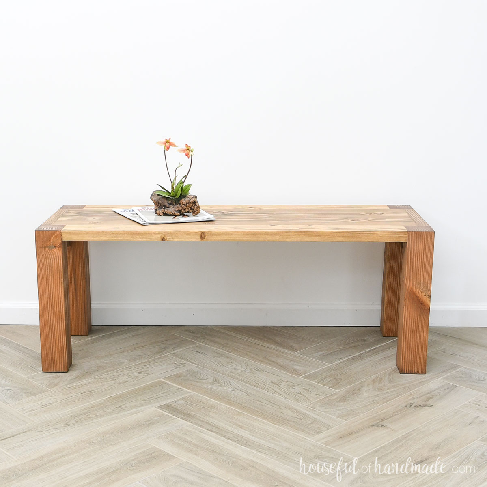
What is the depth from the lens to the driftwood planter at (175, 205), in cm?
223.0
